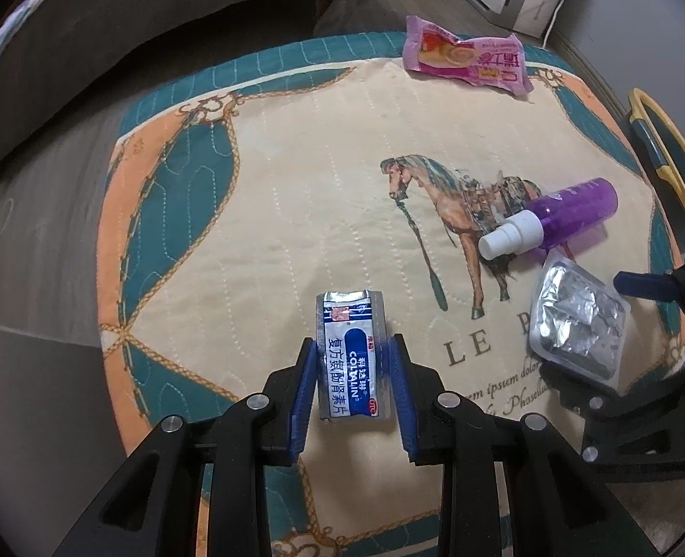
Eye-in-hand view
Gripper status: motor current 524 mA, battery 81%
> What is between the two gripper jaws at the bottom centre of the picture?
A blue and white medicine packet
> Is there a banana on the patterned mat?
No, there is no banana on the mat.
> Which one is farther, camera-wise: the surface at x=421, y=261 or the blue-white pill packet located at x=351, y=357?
surface at x=421, y=261
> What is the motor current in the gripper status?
The motor current is 524 mA.
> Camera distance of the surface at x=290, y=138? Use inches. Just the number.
6.8
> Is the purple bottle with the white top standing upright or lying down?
Lying on its side
